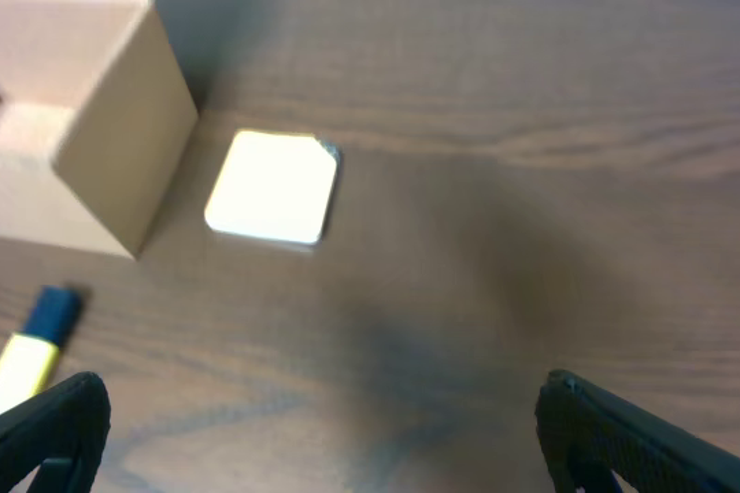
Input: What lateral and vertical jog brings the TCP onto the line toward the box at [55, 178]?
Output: Left by 0.132 m, up by 0.010 m
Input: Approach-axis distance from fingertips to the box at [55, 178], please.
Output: Approx. 0.141 m
